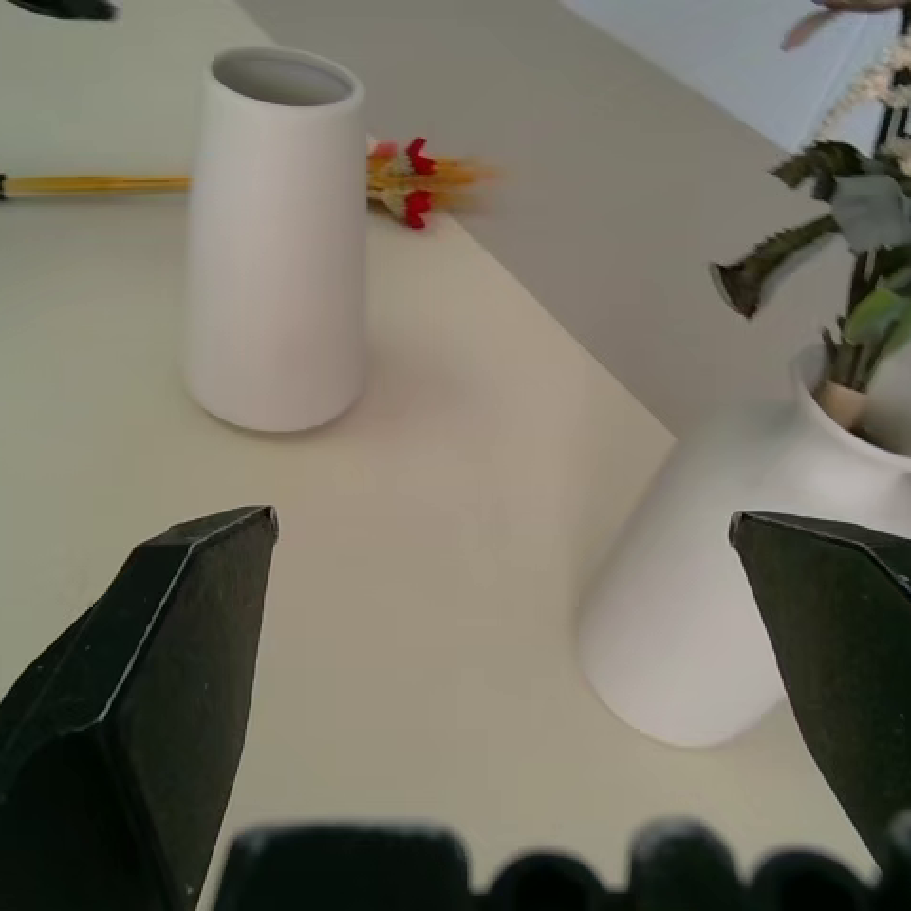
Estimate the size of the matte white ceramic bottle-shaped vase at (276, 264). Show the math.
Physical span: about 14.8 cm
Edge pixels: (276, 48), (276, 429)
Span in the image = 429 - 48 = 381 px
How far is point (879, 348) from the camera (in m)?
0.199
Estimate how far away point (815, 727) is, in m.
0.085
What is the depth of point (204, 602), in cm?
7.6
